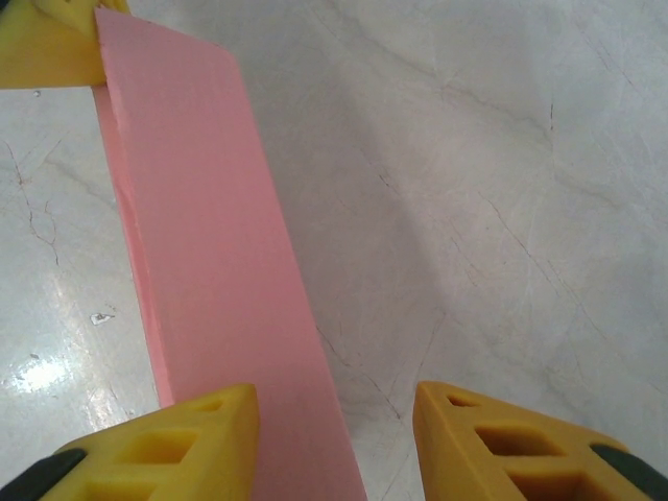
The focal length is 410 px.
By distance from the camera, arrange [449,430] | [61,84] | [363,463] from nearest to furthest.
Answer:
1. [449,430]
2. [61,84]
3. [363,463]

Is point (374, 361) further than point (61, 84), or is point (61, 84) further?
point (374, 361)

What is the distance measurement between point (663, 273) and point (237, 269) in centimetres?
24.6

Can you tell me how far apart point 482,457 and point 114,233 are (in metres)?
0.214

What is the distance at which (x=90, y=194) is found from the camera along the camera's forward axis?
0.222 meters

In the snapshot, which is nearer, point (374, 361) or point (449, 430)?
point (449, 430)

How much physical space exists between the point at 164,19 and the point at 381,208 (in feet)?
0.579

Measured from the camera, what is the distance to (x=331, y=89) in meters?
0.244

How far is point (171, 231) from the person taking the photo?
0.337 feet

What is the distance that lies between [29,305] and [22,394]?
4.3 centimetres

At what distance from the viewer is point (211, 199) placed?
0.366 ft

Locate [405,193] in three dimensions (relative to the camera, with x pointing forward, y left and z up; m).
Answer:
(0.232, -0.043, 0.033)

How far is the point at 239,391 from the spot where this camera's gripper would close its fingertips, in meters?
0.022

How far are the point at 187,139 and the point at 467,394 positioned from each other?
0.095m

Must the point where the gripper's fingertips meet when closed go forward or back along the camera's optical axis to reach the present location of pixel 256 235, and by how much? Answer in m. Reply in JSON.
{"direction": "forward", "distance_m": 0.023}

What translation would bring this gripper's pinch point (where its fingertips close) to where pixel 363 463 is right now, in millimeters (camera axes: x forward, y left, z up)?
(109, -16, -70)

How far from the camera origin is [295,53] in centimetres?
24.8

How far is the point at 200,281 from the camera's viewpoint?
103 mm

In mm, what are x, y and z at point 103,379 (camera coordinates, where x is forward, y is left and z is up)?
(203, 112, -64)

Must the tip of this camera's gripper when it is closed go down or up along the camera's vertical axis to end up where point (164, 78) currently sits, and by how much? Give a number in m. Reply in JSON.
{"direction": "up", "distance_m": 0.084}

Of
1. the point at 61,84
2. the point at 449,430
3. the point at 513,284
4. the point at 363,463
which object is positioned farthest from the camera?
the point at 513,284

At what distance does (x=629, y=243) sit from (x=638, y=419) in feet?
0.312

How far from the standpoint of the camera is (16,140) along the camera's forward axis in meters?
0.227

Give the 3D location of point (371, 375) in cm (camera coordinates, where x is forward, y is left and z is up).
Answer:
(21.0, -2.2, -6.3)

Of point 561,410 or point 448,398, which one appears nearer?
point 448,398

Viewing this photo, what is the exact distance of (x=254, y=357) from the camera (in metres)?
0.103

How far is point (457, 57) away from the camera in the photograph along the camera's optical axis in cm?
25.4
